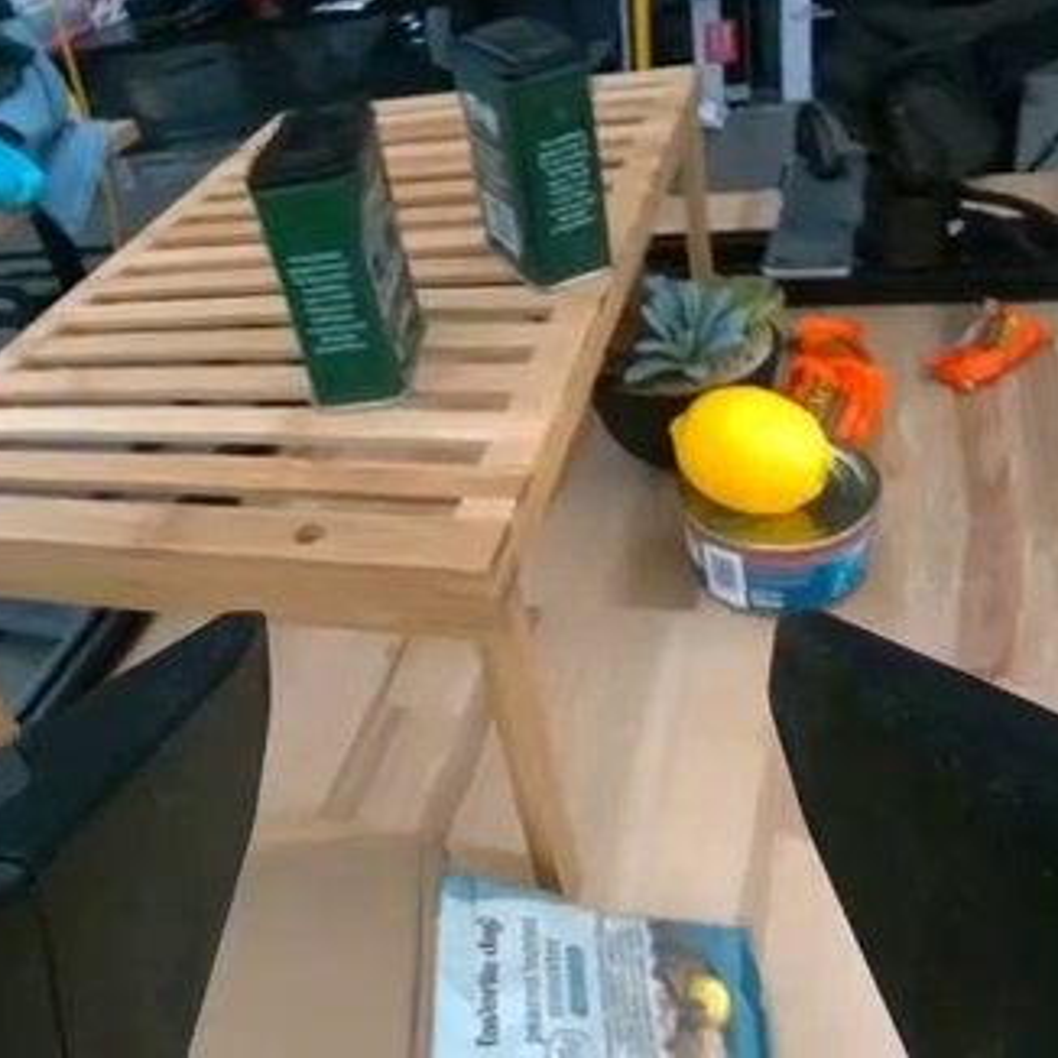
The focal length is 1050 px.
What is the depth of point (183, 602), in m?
0.321
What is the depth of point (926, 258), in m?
0.630
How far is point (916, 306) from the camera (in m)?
0.642
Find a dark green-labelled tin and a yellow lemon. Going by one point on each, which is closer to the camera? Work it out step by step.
Dark green-labelled tin: pixel (527, 102), depth ≈ 35.1 cm
Yellow lemon: pixel (751, 439), depth ≈ 44.1 cm
Comparison: 35.1 < 44.1
Closer: dark green-labelled tin
